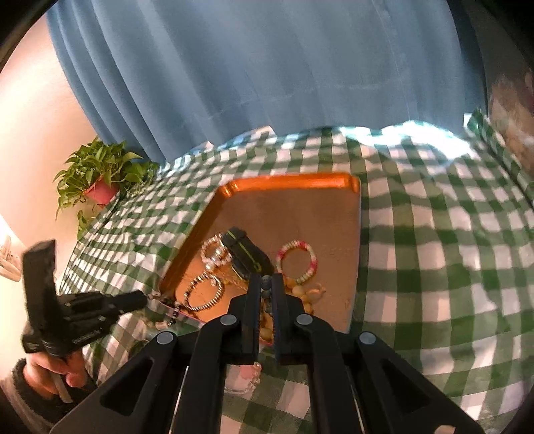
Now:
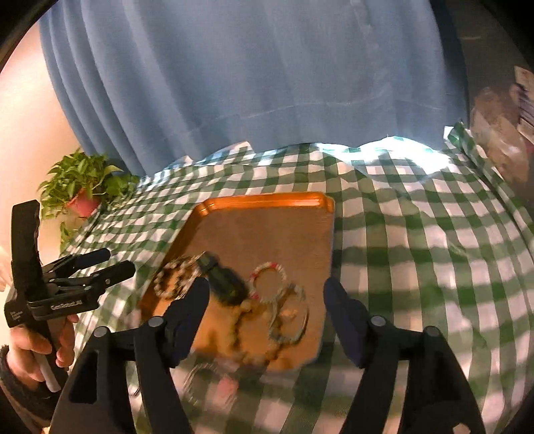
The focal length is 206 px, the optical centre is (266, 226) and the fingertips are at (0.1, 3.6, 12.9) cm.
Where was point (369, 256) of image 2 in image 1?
[396, 235]
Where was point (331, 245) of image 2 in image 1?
[359, 223]
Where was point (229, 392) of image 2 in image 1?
[252, 374]
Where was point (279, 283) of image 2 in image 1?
[307, 261]
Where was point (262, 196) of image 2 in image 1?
[287, 177]
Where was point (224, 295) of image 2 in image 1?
[250, 271]
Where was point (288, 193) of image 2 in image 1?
[314, 174]
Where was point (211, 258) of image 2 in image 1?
[237, 232]
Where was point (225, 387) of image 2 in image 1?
[247, 369]
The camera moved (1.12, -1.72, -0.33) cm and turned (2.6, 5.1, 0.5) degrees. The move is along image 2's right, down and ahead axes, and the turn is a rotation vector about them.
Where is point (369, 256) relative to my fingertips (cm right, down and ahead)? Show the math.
Match in image 1: (396, 235)
Lens distortion: too large to triangulate
Depth by eye ≈ 22.0 cm
Right of the camera ≈ 12.3 cm
Down from the camera ≈ 3.5 cm
From the fingertips = (right, down, depth) - fingertips = (12.3, 3.5, 22.0) - (0.1, 3.6, 12.9) = (12.2, -0.1, 9.1) cm
Would the fingertips close on that exact spot? no
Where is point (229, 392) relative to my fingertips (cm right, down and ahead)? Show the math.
Match in image 1: (252, 374)
Lens distortion: too large to triangulate
Depth by eye ≈ 14.9 cm
Right of the camera ≈ -3.5 cm
Down from the camera ≈ 16.1 cm
From the fingertips = (right, down, depth) - fingertips = (-3.5, 16.1, 14.9) - (0.1, 3.6, 12.9) = (-3.6, 12.5, 2.0) cm
Would the fingertips close on that exact spot? no
